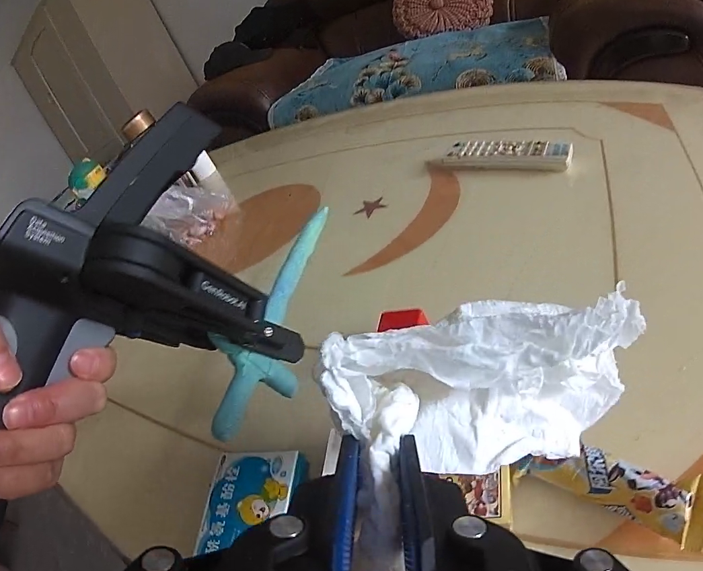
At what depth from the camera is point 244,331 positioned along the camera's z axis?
183 mm

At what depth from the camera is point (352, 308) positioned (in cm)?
33.5

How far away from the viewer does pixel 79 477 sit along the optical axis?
32.2 centimetres

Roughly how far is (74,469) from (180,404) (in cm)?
16.7

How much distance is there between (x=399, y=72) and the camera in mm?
1081

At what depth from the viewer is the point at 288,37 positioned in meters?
1.507

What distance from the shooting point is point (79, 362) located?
144mm

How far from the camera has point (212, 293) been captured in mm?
162

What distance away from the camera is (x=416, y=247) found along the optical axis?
0.362 m

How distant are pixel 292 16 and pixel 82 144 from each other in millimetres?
2141

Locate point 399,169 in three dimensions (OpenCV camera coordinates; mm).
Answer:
(56, -142, 489)

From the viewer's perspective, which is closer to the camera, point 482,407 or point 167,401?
point 482,407

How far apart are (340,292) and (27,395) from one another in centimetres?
26.6

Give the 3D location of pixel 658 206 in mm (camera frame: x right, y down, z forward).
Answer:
(264, -80, 286)

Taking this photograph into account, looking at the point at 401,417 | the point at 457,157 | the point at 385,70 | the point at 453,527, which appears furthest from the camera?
the point at 385,70

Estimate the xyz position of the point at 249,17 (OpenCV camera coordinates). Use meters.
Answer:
(-0.477, -1.251, 1.581)

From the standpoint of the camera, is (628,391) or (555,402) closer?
(555,402)

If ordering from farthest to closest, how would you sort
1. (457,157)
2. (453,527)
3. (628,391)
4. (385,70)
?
(385,70) → (457,157) → (628,391) → (453,527)

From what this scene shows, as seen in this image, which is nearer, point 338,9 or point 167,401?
point 167,401

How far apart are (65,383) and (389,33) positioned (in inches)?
64.34

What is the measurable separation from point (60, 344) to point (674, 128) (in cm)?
60.0

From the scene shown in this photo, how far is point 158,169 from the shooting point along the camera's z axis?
163 millimetres

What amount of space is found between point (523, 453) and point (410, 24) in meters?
1.517
